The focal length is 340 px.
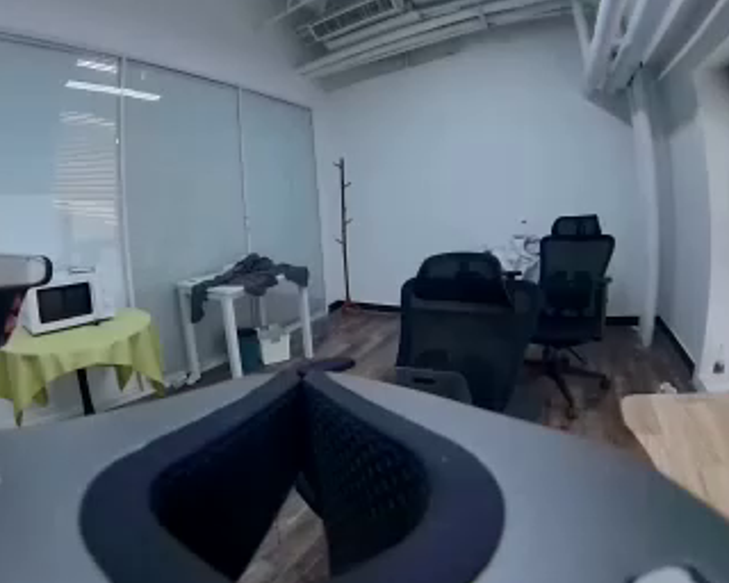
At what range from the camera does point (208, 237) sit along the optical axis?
246.2cm

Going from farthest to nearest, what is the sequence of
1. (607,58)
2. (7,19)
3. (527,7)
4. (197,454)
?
(527,7) > (607,58) > (7,19) > (197,454)

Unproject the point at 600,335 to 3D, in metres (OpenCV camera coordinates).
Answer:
(1.331, 0.302, 1.857)

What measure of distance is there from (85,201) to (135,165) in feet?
1.411

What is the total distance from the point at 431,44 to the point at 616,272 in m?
2.685

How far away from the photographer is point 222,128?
241.0 cm

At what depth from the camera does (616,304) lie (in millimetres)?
2610

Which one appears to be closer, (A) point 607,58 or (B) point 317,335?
(A) point 607,58

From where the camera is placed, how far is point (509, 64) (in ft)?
8.521

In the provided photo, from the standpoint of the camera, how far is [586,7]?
1.906 m

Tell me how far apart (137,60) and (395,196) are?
2618 mm

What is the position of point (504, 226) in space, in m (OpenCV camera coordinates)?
(1.256, -0.534, 2.981)

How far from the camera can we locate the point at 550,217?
2.765 metres

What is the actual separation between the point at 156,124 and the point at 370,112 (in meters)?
2.235

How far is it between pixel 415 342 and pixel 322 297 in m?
2.601

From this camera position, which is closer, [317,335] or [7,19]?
[7,19]

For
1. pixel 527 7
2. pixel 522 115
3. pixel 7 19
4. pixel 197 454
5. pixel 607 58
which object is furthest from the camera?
pixel 522 115

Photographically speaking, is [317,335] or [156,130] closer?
[156,130]

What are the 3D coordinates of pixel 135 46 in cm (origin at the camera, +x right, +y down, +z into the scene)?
(-155.1, -161.6, 160.7)

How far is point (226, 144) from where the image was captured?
2.482 meters

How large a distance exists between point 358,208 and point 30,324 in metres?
3.046

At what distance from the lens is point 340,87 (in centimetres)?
340.0

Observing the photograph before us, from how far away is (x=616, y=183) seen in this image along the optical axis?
8.007 ft
